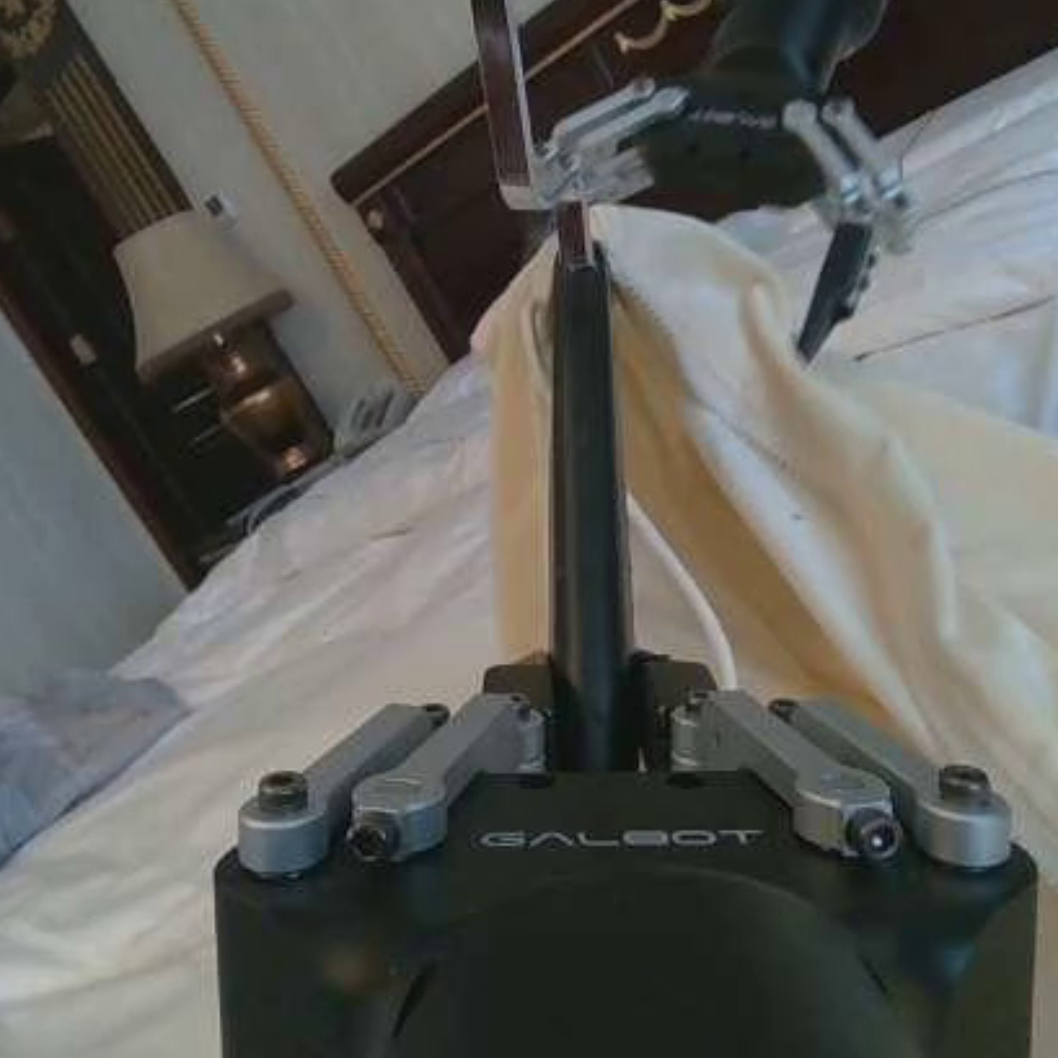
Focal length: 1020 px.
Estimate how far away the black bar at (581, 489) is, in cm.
25.1
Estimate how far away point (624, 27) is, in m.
1.894
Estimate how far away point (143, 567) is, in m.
3.670
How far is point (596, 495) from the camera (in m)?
0.241
